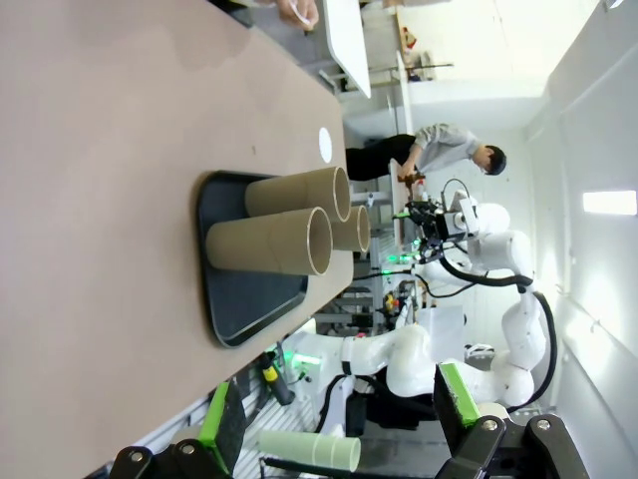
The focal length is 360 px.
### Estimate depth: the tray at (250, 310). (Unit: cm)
59.7 centimetres

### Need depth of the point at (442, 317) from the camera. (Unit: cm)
268.9 centimetres

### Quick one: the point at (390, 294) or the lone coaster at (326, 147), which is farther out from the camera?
The point at (390, 294)

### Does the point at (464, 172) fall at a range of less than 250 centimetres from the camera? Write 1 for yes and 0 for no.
0

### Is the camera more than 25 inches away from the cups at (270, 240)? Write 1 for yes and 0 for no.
0

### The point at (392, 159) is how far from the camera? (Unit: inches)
92.9 inches

